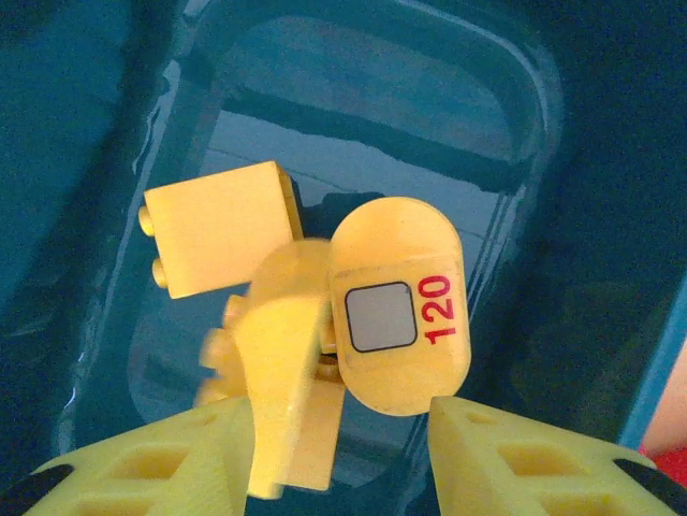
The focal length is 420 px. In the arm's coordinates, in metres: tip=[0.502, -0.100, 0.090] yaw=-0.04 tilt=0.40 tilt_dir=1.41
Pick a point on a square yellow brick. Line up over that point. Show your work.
Square yellow brick: pixel (219, 242)
Spot straight below the gripper: (335, 379)
Offset right in the picture: about -0.032 m
Offset up in the picture: about 0.039 m
Picture right, in the arm's axes = (cos(yaw), sin(yaw)) = (cos(-0.04), sin(-0.04)) = (0.999, -0.040)
Picture up, in the arm's axes = (-sin(yaw), cos(yaw)) = (0.040, 0.999)
Move = offset right * picture right + offset up * picture up = -0.032 * (0.999, -0.040) + 0.039 * (0.040, 0.999) = (-0.030, 0.040) m
Target = tip + move = (0.502, -0.100) + (-0.030, 0.040) = (0.472, -0.060) m
Length of the move = sqrt((-0.030)^2 + 0.040^2) = 0.050 m
Lined up before the move (within 0.02 m)? 0.050 >= 0.02, so no
